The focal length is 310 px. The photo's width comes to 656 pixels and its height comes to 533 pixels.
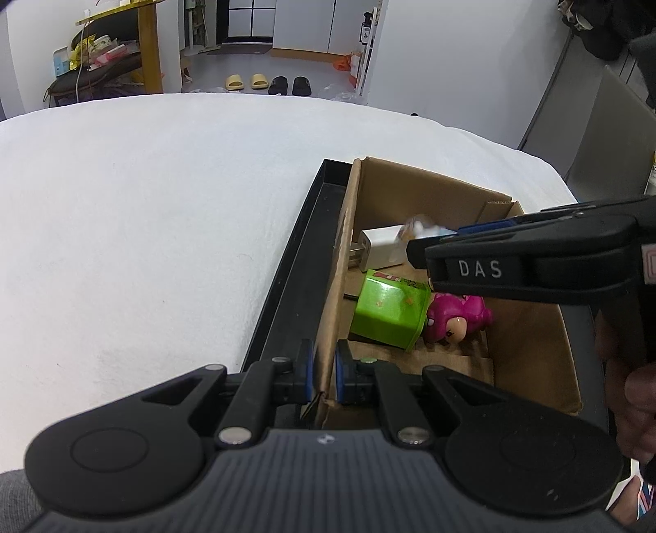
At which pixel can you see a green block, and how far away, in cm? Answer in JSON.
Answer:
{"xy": [387, 312], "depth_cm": 18.1}

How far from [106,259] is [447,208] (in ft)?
1.001

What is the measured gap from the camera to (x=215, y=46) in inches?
81.60

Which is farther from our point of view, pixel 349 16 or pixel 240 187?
pixel 349 16

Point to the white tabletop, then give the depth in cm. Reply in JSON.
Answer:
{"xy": [144, 226], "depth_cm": 26.4}

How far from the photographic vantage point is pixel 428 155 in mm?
417

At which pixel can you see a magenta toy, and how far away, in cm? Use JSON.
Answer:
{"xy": [458, 322], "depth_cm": 19.8}

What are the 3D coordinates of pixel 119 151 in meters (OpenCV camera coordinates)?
(-0.295, -0.177, 0.344)

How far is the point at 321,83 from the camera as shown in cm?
159.5

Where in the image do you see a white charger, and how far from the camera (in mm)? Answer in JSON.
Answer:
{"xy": [379, 248], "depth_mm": 223}

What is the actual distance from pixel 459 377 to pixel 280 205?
0.256m

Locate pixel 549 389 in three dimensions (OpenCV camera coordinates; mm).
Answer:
(132, 67, 134)

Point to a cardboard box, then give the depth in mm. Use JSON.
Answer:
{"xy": [528, 328], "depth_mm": 168}

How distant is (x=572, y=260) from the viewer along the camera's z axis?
0.067 meters

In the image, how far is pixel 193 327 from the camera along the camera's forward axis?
0.690 feet

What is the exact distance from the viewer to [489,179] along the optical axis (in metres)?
0.407

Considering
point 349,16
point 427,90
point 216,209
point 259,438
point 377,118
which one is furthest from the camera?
point 349,16

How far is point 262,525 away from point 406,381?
67 mm

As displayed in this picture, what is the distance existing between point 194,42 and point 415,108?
2.192 meters

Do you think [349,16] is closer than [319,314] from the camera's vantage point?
No

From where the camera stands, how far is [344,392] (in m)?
0.093

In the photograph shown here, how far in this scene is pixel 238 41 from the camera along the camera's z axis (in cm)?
215.6

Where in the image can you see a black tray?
[287,279]
